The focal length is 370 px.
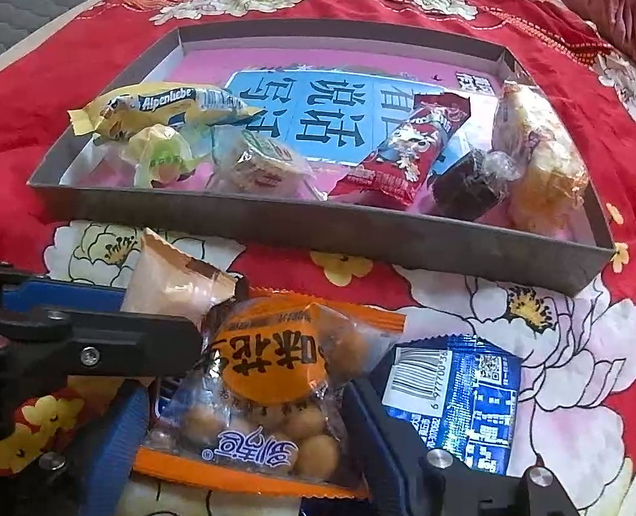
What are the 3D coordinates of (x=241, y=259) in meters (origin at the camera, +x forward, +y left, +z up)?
(0.161, 0.034, -0.001)

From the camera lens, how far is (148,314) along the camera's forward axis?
0.10 m

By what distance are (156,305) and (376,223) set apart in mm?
87

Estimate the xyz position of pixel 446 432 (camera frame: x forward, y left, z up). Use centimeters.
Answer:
(10.6, -4.4, -5.4)

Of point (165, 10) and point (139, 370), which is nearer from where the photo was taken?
point (139, 370)

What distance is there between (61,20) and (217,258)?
70.2 centimetres

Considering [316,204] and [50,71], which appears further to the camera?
[50,71]

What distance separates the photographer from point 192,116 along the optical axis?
202mm

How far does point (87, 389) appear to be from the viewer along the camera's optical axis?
104 millimetres

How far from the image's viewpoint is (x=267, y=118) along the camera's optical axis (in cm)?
22.7

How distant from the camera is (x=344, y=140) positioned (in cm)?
21.1

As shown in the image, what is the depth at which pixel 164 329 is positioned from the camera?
0.321ft

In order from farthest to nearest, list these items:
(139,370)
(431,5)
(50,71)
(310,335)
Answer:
(431,5), (50,71), (310,335), (139,370)

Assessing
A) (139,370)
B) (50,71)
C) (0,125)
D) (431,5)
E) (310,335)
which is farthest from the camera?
(431,5)

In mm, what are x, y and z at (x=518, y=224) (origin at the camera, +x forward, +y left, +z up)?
(168, -102, 18)

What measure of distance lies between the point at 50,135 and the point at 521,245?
0.34 m

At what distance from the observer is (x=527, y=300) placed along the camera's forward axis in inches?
5.98

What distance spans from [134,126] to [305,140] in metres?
0.10

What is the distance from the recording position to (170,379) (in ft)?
0.34

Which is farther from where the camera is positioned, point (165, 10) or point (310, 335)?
point (165, 10)

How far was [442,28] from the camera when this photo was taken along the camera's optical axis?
0.32m

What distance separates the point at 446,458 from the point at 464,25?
423mm

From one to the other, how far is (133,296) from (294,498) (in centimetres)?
8.5
